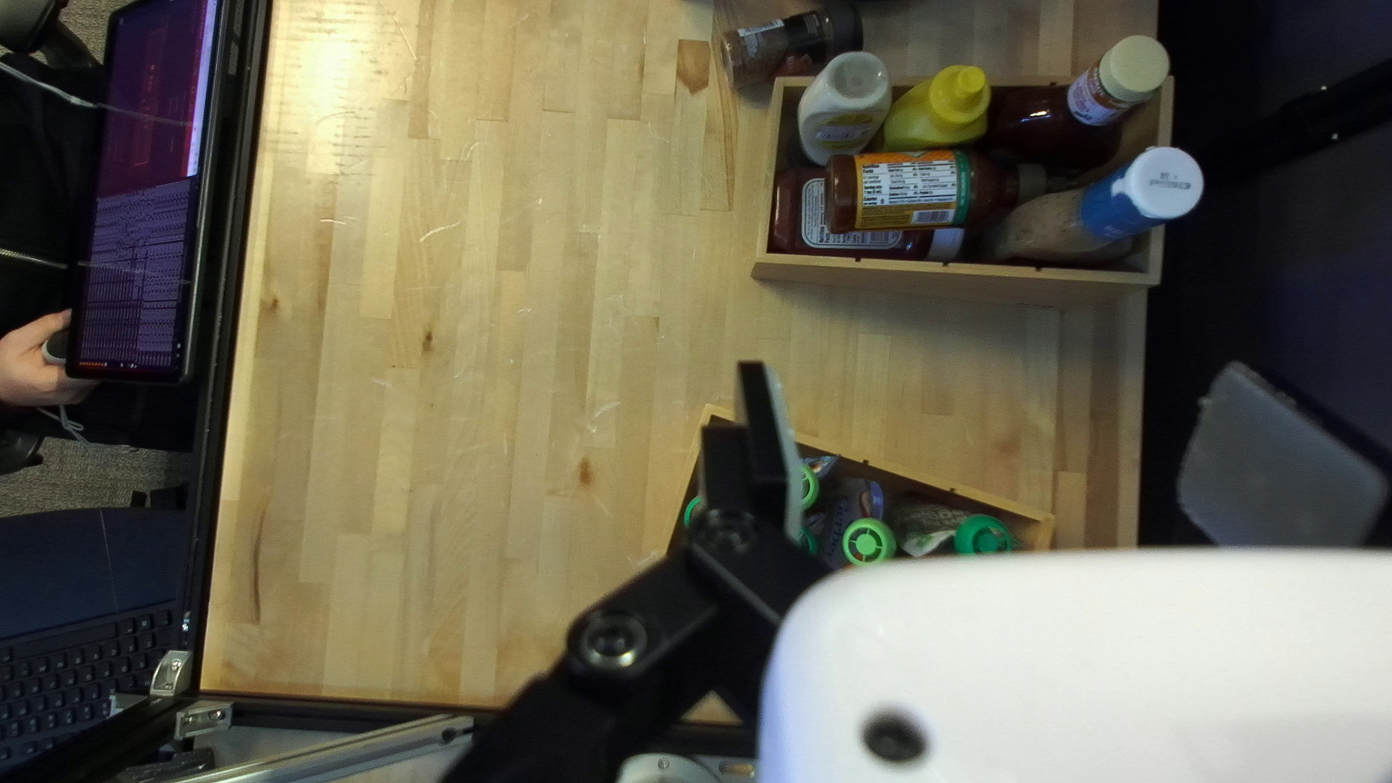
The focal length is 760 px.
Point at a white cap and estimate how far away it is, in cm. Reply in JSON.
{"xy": [1162, 180], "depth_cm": 42.7}
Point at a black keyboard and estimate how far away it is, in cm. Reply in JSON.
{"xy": [84, 662], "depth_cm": 80.1}
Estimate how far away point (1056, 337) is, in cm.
63.9
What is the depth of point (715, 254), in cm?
64.5
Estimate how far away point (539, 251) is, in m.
0.646
